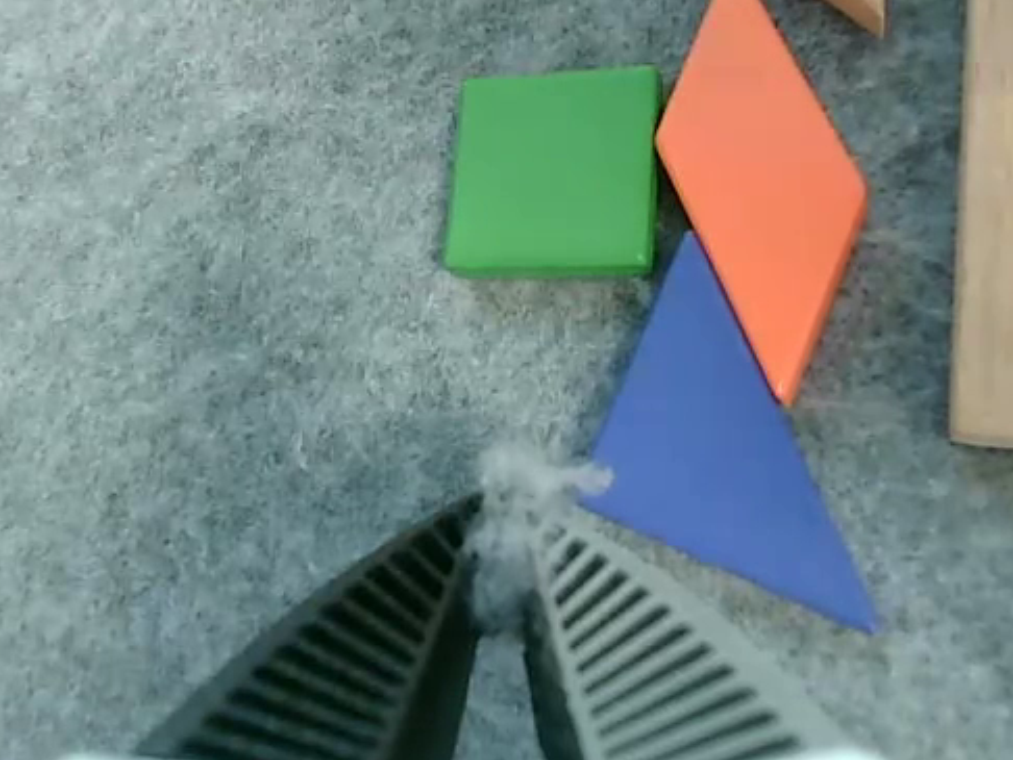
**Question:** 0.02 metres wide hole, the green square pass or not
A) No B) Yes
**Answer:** A)

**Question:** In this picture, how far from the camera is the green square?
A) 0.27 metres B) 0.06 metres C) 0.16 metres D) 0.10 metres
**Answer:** C)

